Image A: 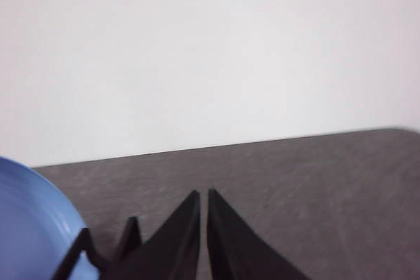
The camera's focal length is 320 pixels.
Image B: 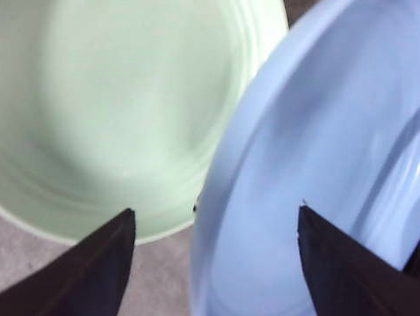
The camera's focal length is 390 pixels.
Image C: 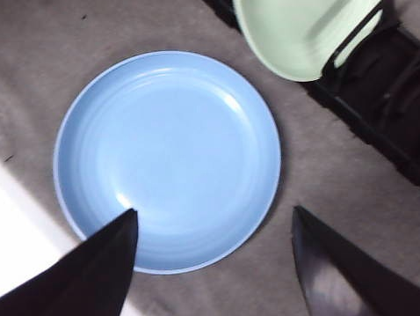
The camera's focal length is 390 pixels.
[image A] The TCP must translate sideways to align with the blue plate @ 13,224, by 19.7 centimetres to the left.
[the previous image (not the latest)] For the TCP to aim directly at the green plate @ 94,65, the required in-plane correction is 7.0 centimetres to the left and 2.2 centimetres up.
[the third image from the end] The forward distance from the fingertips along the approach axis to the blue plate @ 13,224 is 16.9 centimetres.
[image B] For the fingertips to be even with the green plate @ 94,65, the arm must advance 12.1 centimetres.
